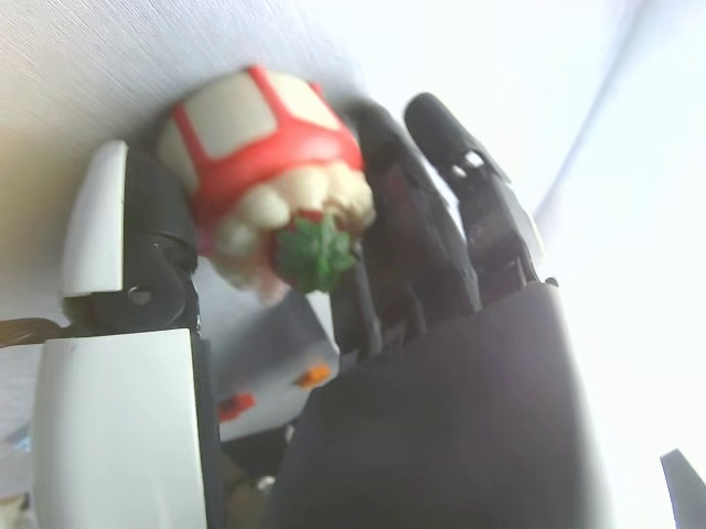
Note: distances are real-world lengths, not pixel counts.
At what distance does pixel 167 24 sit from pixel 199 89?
0.019 metres

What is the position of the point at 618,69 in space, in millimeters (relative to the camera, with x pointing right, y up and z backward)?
(162, 143, -242)

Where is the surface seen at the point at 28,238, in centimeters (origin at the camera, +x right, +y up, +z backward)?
(-11.6, 1.4, -11.8)

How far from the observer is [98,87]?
9.4 centimetres

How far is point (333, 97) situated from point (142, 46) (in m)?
0.065

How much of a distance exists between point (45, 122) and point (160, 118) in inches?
1.11

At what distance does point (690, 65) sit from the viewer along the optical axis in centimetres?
21.1

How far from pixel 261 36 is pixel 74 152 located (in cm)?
6.5

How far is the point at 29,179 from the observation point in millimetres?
103

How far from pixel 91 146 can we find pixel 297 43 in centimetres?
6.9

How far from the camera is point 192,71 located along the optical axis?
10.4cm

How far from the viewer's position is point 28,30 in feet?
0.254

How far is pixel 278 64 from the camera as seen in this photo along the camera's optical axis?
4.59 inches

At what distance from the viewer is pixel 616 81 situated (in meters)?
0.250

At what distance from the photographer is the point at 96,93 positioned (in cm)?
9.5

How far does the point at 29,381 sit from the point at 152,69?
0.190 m

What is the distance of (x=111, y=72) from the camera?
0.093 m

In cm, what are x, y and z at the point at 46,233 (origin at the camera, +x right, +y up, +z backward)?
(-11.2, 1.6, -12.1)
